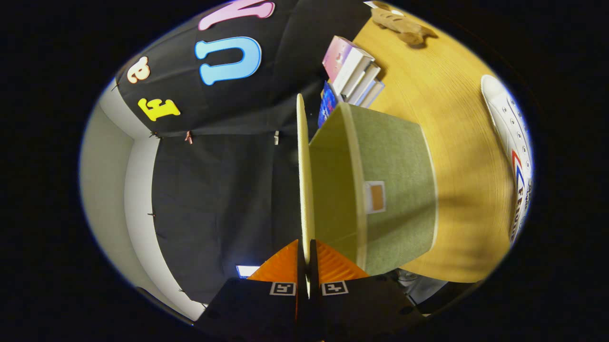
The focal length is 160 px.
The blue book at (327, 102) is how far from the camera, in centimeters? 48.6 cm
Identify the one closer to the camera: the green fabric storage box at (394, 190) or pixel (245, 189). the green fabric storage box at (394, 190)
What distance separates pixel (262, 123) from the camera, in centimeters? 101.6 cm
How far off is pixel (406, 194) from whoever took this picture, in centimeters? 17.3 cm
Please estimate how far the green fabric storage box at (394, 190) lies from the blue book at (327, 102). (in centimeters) 45.1 cm
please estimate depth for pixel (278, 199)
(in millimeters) 988 mm
